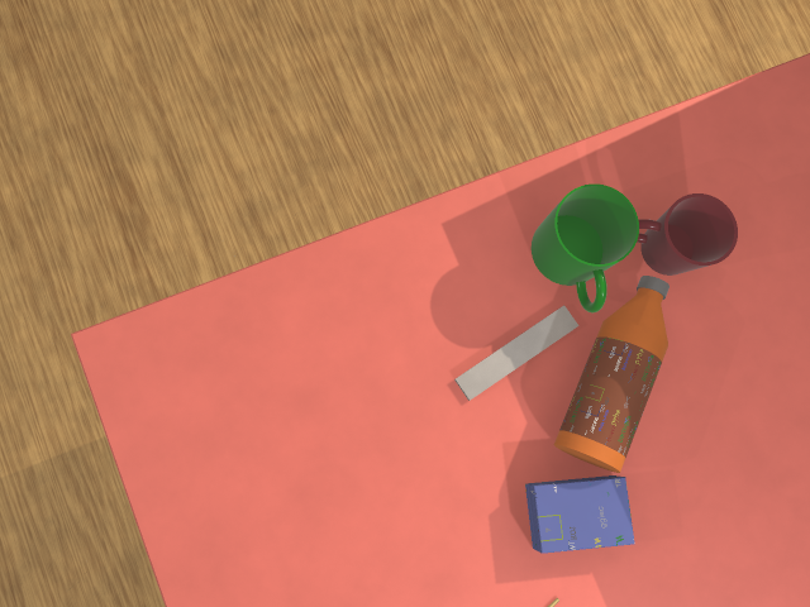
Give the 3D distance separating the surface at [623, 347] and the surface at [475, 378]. 5.9 inches.
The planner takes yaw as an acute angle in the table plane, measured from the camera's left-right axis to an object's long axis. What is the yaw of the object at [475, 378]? 34°.
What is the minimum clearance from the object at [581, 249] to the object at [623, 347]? 0.6 inches.
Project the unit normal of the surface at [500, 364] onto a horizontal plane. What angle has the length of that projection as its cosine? 90°.
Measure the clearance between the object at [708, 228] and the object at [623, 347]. 0.8 inches.
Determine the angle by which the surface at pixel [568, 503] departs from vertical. 90°.
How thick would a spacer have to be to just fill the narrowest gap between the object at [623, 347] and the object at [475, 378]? 0.9 inches.
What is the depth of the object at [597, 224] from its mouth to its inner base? 3.7 inches.
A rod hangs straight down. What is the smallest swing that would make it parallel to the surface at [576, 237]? 90°.
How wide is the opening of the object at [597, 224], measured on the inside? 3.1 inches.
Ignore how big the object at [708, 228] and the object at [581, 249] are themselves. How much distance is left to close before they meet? 0.3 inches.
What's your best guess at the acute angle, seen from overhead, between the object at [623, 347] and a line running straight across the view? 66°.
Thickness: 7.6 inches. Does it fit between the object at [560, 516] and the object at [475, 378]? No.
